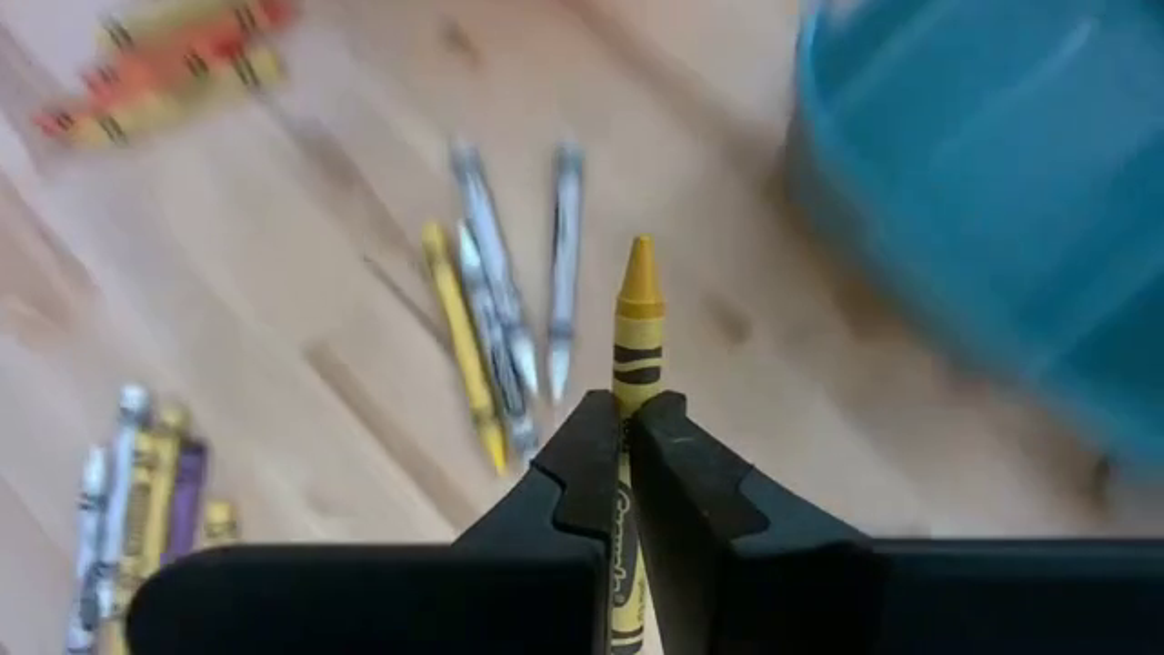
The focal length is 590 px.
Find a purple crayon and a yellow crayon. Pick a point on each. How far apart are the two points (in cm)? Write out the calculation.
Purple crayon: pixel (191, 461), depth ≈ 22.8 cm
Yellow crayon: pixel (433, 242), depth ≈ 21.6 cm
Difference across the image ≈ 12.8 cm
Depth difference = 22.8 - 21.6 = 1.2 cm
Total distance = sqrt(difference across the image^2 + depth difference^2) = sqrt(12.8^2 + 1.2^2) = 12.9 cm
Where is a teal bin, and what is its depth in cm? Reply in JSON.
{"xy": [975, 133], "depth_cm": 19.9}
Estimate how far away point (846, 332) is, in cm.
20.6
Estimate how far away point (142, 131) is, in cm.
23.5
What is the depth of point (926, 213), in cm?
20.1
